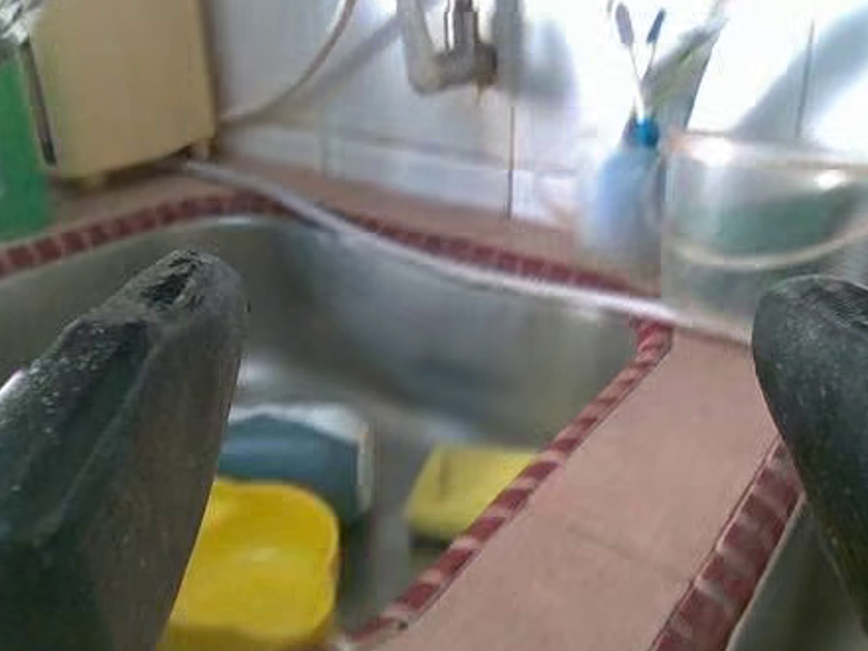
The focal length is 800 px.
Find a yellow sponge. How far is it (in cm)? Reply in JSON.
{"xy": [460, 482], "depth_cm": 50.1}
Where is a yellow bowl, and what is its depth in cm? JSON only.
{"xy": [257, 584], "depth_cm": 41.0}
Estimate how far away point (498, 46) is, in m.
0.55
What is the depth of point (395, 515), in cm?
50.7
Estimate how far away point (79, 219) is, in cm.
58.7
